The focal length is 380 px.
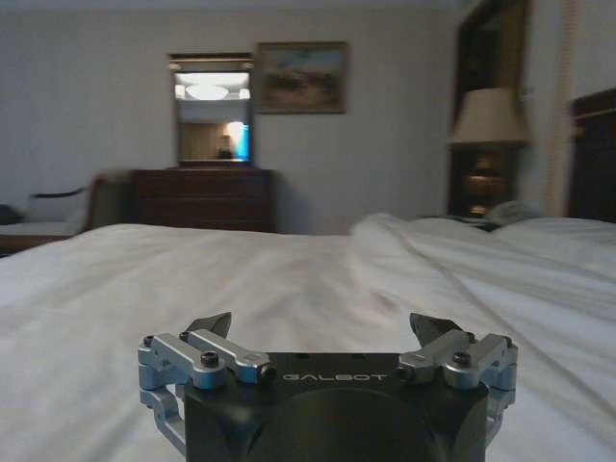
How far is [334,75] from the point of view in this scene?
3340 millimetres

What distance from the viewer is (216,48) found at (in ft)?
10.902

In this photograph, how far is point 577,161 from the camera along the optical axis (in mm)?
1631

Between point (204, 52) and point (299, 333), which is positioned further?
point (204, 52)

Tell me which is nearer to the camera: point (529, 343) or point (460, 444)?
point (460, 444)

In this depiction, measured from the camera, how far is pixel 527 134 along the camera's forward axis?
2.128 m

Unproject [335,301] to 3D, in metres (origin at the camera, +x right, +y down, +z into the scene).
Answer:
(0.062, 0.134, 0.747)

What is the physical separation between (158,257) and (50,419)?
0.680 m

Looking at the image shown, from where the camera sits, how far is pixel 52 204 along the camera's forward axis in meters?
3.505

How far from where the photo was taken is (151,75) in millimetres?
3374

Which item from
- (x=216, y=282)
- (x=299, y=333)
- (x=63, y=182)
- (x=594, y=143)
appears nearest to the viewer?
(x=299, y=333)

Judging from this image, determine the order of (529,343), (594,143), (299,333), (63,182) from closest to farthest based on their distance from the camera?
(529,343)
(299,333)
(594,143)
(63,182)

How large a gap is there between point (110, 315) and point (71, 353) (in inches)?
5.09

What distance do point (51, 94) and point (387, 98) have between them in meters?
3.065

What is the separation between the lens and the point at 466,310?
492 millimetres

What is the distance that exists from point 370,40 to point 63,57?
275.5 centimetres

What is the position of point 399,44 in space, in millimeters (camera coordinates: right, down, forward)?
(844, -1666, 3292)

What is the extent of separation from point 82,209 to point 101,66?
1.408 meters

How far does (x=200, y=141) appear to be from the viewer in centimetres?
344.0

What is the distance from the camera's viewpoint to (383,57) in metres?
3.311

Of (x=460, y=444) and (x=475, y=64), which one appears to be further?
(x=475, y=64)

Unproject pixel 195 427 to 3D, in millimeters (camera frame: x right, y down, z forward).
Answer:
(-33, 60, 116)

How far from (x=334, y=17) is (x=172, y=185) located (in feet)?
6.590
